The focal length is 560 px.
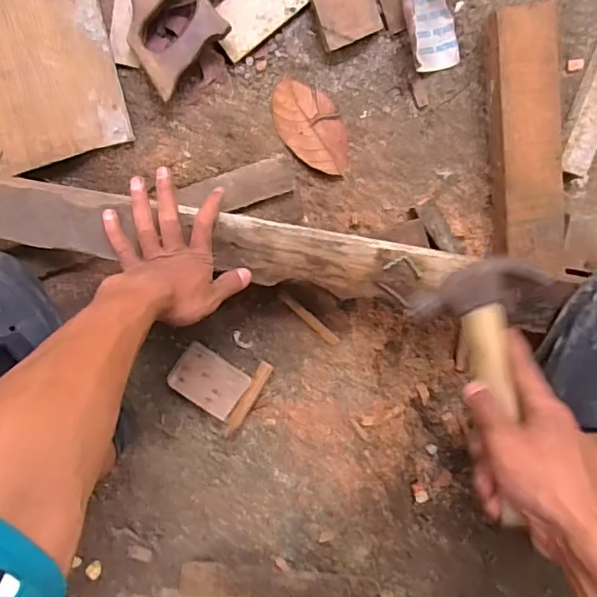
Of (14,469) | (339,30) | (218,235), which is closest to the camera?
(14,469)

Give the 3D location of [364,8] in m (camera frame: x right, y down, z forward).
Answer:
(0.066, -0.304, 0.585)

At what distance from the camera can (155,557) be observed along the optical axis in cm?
67.7

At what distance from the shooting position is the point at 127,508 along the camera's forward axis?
67.7 cm

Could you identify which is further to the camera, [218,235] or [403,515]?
[403,515]

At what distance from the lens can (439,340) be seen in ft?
2.22

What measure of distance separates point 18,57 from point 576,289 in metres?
0.60

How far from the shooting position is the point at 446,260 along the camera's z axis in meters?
0.57

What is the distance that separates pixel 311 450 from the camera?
686mm

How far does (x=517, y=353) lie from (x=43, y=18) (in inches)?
21.45

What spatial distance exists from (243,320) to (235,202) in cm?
14.5

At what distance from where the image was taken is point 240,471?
679 millimetres

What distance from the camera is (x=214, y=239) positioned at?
1.739ft

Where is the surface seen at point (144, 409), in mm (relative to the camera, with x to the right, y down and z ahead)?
(-187, 132, 662)

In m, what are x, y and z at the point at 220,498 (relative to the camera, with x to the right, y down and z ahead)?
(-0.095, 0.234, 0.673)

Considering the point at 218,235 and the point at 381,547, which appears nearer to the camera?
the point at 218,235

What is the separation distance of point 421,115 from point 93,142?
1.165ft

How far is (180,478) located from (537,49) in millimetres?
602

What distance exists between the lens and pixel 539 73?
581 millimetres

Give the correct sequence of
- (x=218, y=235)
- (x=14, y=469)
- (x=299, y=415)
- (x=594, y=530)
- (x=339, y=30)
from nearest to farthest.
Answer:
1. (x=14, y=469)
2. (x=594, y=530)
3. (x=218, y=235)
4. (x=339, y=30)
5. (x=299, y=415)

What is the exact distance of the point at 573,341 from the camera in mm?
559

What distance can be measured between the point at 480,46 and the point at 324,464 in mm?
500

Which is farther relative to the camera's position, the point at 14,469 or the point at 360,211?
the point at 360,211
